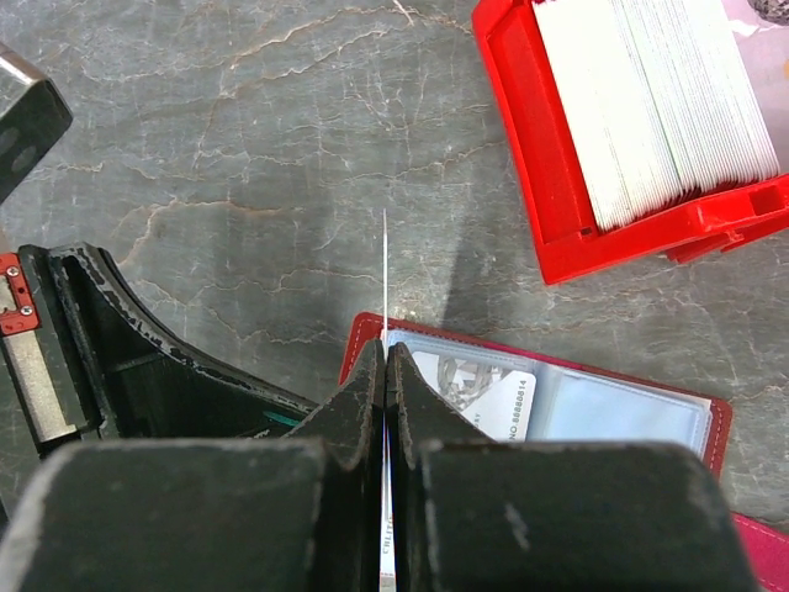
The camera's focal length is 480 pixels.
Is the wallet at (x=519, y=395) to the gripper's left or to its right?

right

How far from the camera would you say the wallet at (x=519, y=395) is? A rough figure will do.

about 8 inches

